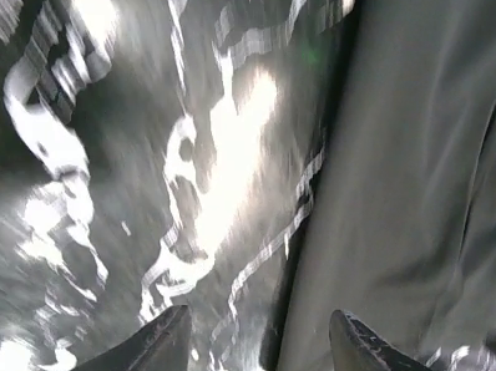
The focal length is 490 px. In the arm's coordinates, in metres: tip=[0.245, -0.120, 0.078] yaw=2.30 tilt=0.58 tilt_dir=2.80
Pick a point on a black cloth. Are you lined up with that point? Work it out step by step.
Black cloth: pixel (495, 64)
Spot straight below the gripper: (176, 216)
Error right in the picture ≈ 0.171 m
Error up in the picture ≈ 0.044 m
Picture right, in the arm's axes = (cos(yaw), sin(yaw)) = (cos(2.30), sin(2.30)) = (-0.666, 0.746)
Picture up, in the arm's axes = (-sin(yaw), cos(yaw)) = (-0.746, -0.666)
Move = error right × picture right + error up × picture up = 0.171 × (-0.666, 0.746) + 0.044 × (-0.746, -0.666) = (-0.147, 0.098) m
New position = tip + move = (0.245, -0.120) + (-0.147, 0.098) = (0.098, -0.022) m
Distance to move = √((-0.147)² + 0.098²) = 0.177 m
Lined up (within 0.02 m)? 0.177 ≥ 0.02, so no
